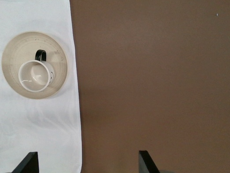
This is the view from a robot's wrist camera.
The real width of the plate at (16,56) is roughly 22.6 centimeters.
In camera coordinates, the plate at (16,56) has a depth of 58.1 centimeters.
